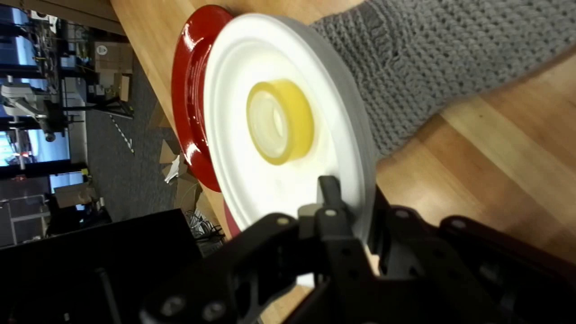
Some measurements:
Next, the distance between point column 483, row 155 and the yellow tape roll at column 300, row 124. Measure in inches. 5.4 inches
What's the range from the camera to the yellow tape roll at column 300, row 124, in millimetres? 184 millimetres
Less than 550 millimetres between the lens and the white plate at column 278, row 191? yes
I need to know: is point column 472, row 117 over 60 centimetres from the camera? no
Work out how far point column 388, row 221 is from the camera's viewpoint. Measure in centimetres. 12.2 centimetres
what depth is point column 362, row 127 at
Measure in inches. 5.3 inches
